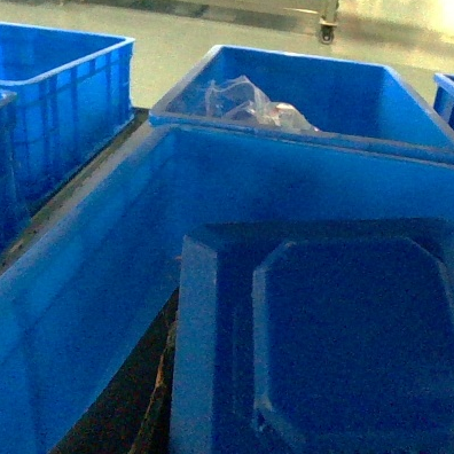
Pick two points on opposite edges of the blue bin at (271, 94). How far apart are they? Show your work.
Actual size ≈ 34.2 cm
Edges: (177, 82), (437, 117)
Apparent size = sqrt((437 - 177)^2 + (117 - 82)^2) = 262 px
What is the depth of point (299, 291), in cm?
6.4
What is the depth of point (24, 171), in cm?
57.1
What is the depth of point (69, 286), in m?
0.28
